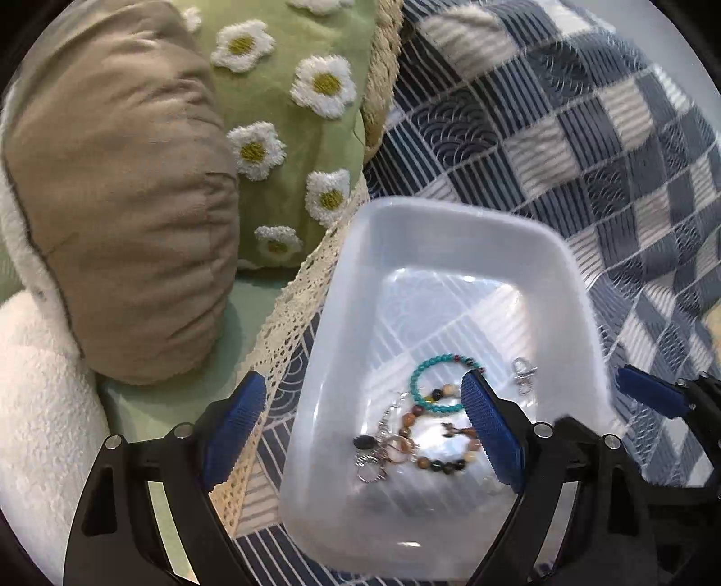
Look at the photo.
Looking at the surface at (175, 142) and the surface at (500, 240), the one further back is the surface at (500, 240).
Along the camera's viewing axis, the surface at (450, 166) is 25.4cm out.
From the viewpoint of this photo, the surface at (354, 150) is 19.7cm away.
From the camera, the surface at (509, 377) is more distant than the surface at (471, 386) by 11.1cm.
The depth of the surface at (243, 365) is 18.8cm.
